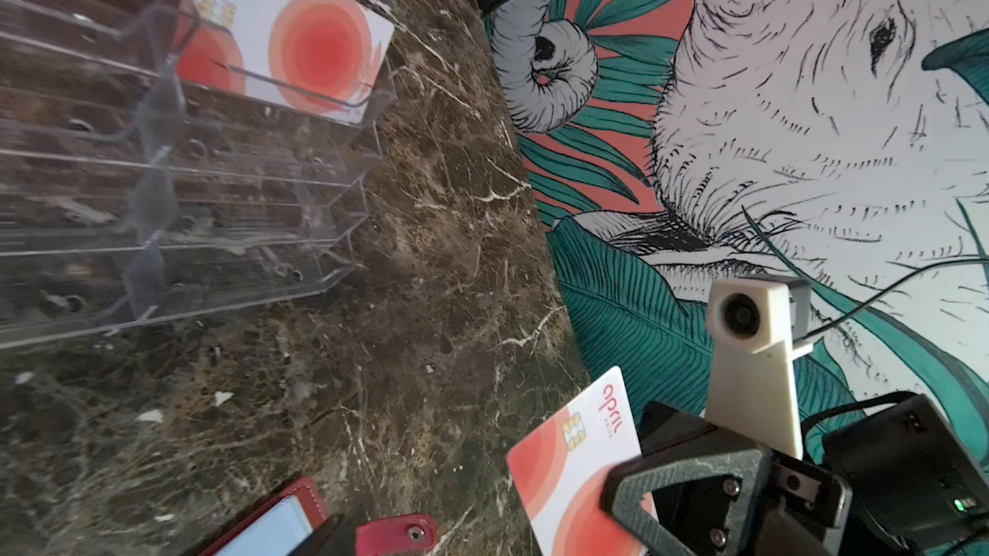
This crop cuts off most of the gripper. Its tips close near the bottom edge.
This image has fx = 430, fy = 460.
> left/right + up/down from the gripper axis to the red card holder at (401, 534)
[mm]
85 millimetres left, then 140 millimetres down
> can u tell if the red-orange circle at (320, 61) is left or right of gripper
Left
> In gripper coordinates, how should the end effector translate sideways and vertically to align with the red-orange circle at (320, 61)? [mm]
110 millimetres left, then 88 millimetres up
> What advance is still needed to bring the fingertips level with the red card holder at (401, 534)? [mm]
102 millimetres
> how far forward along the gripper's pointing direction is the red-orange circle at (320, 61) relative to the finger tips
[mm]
174 millimetres
